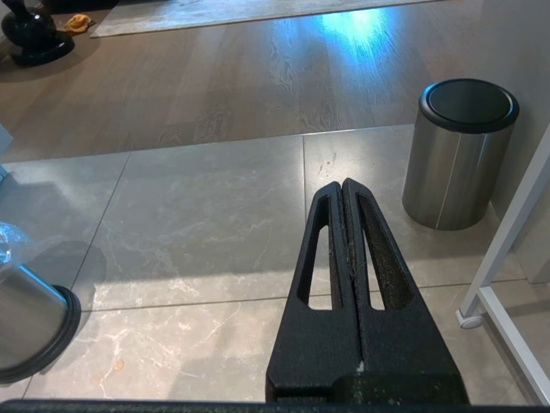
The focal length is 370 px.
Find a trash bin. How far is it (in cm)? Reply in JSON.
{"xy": [467, 108], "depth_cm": 76.6}
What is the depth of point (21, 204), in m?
1.105
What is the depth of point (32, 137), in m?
1.331
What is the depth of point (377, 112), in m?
1.257
